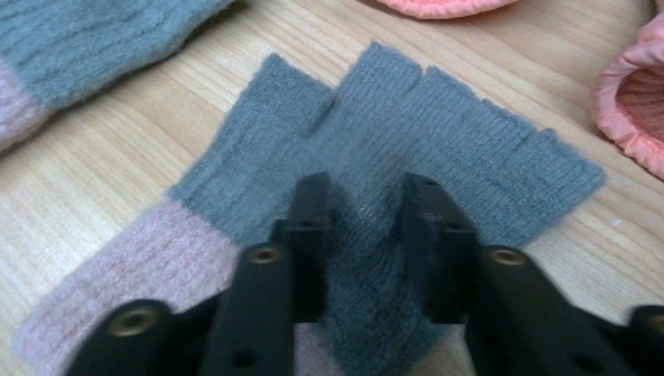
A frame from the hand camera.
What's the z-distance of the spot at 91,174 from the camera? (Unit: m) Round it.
0.13
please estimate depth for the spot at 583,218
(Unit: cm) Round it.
12
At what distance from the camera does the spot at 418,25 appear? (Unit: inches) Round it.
6
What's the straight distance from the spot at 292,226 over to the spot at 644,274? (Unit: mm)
118
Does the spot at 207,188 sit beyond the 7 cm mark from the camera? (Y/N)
Y
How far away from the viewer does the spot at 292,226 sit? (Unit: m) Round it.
0.07
